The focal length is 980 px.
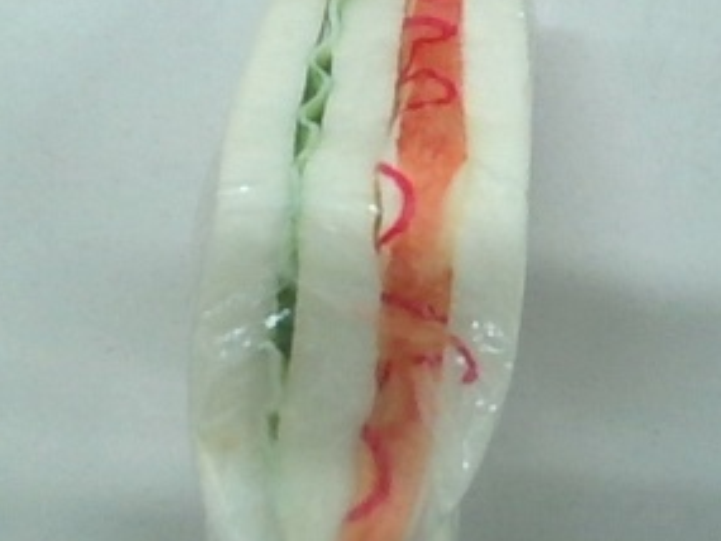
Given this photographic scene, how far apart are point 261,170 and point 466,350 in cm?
3.9

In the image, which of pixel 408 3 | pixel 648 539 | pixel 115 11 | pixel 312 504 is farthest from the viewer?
pixel 648 539

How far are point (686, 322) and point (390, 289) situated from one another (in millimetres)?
142

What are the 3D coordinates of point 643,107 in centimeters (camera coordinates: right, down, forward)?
(7.2, -4.1, 24.3)

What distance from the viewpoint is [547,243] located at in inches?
9.83

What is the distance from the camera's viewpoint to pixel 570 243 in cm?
25.0

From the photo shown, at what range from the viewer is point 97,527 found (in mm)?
268

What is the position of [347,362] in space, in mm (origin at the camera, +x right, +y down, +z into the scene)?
(-2, 13, 135)

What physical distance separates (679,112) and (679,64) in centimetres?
1.2

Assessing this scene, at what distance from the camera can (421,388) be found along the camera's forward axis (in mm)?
135

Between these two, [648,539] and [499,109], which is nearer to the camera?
[499,109]

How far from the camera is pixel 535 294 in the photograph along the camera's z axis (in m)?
0.252

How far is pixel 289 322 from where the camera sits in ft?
0.453

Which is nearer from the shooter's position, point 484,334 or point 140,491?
point 484,334

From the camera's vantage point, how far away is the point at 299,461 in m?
0.135

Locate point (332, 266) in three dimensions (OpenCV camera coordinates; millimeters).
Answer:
(-4, -1, 137)

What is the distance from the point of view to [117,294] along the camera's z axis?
25.6 centimetres

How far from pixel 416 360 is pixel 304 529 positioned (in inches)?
1.07

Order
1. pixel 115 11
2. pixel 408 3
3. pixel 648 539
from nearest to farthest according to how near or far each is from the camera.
pixel 408 3, pixel 115 11, pixel 648 539

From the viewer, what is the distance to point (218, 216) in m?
0.141

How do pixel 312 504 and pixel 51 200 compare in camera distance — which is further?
pixel 51 200

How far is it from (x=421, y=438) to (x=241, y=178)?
0.045 meters
